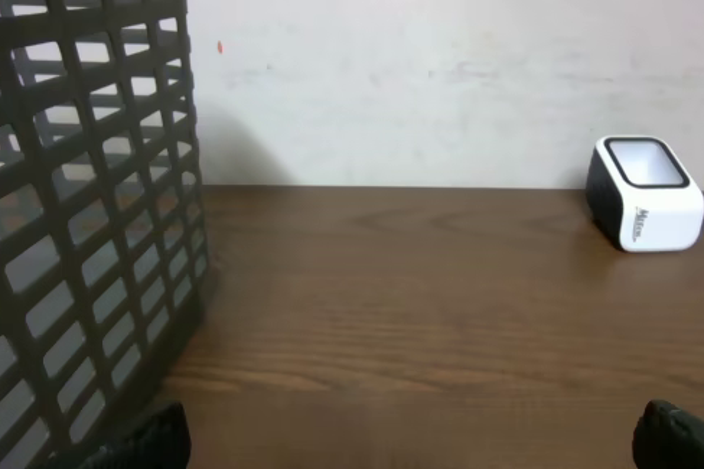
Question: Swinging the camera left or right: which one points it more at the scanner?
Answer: right

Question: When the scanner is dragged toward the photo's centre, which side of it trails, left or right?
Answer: right

